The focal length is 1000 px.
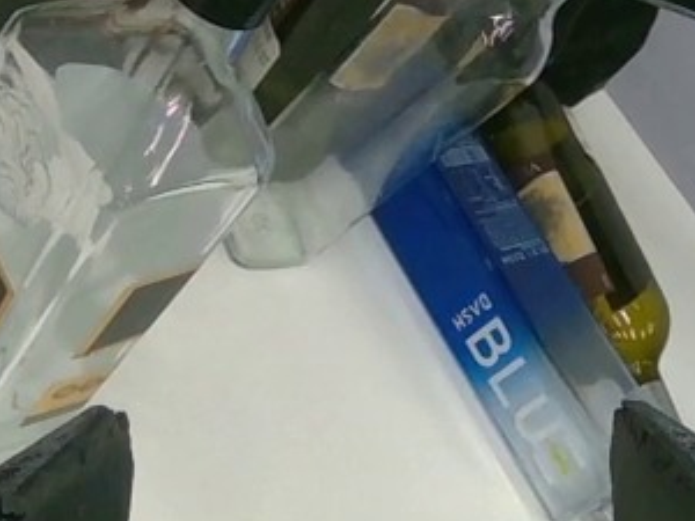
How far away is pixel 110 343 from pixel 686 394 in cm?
47.1

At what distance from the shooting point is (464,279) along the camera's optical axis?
0.557 m

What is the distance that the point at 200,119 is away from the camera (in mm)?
261

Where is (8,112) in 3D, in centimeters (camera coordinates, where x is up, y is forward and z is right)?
(3.9, 26.8, -8.9)

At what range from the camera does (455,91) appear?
0.400 m

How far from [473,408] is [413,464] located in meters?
0.064

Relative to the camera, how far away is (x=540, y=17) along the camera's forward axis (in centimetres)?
39.1

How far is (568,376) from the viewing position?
0.530m

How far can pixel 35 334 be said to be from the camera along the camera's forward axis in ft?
0.986

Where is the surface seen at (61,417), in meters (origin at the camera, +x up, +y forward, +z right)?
(-0.060, 0.381, -0.108)

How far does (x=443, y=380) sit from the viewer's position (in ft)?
1.826

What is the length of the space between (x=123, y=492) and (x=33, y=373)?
0.196 m

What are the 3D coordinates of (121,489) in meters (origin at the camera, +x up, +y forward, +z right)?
(-0.033, 0.142, -0.032)

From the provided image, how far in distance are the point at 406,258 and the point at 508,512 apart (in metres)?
0.156

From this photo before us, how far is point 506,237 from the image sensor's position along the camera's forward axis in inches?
21.98

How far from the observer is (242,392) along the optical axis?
479 mm
